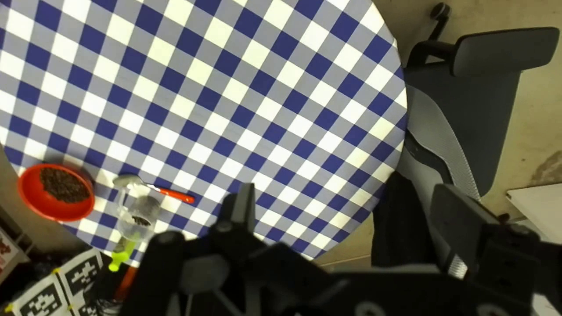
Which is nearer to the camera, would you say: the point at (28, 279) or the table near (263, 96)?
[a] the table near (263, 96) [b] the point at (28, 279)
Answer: a
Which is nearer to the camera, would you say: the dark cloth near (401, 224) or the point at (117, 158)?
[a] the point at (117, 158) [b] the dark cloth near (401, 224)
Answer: b
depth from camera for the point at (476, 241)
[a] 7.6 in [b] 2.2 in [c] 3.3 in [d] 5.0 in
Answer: d
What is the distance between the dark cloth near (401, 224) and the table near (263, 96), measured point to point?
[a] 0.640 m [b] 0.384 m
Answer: b
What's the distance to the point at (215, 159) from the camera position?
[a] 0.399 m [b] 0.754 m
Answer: b
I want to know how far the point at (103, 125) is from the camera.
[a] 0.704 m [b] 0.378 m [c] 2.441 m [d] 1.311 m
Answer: a
